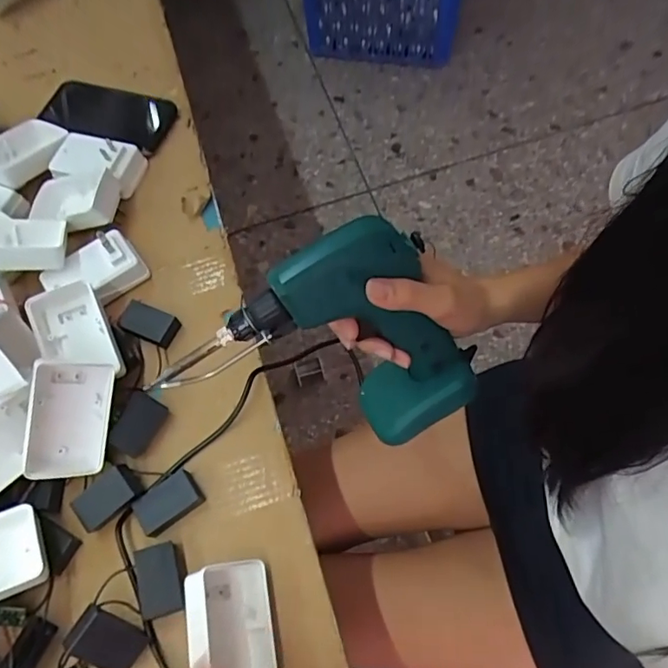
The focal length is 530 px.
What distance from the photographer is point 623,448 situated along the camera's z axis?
0.295 meters

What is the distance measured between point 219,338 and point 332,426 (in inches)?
34.41

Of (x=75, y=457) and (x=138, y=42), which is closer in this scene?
(x=75, y=457)

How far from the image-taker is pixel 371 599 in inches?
21.06

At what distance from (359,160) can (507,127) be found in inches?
15.59

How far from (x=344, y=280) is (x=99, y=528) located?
280 mm

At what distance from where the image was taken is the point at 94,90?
593 mm

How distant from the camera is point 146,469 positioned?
0.441 m

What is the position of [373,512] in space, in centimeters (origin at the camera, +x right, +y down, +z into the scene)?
(4.1, 18.7, 55.6)

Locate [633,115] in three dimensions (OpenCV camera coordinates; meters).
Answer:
(0.770, -0.560, 1.361)

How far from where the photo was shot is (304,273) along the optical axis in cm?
31.7

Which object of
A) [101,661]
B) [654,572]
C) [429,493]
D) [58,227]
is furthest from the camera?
[429,493]

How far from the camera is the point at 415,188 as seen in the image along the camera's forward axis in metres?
1.386

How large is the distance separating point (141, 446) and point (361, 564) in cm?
26.3

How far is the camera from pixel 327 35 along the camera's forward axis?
1.392 metres

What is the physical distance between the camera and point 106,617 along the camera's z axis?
1.211 ft

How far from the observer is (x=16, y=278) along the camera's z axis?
0.513 metres

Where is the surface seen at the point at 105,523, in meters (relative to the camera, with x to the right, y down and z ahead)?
(-0.180, 0.149, 0.416)

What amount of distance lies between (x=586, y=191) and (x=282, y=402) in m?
0.915

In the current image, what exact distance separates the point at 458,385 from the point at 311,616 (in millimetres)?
202

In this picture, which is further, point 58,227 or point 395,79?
point 395,79

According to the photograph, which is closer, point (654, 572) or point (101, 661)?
point (654, 572)

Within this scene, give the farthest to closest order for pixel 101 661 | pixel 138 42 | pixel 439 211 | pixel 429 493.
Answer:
pixel 439 211 → pixel 138 42 → pixel 429 493 → pixel 101 661
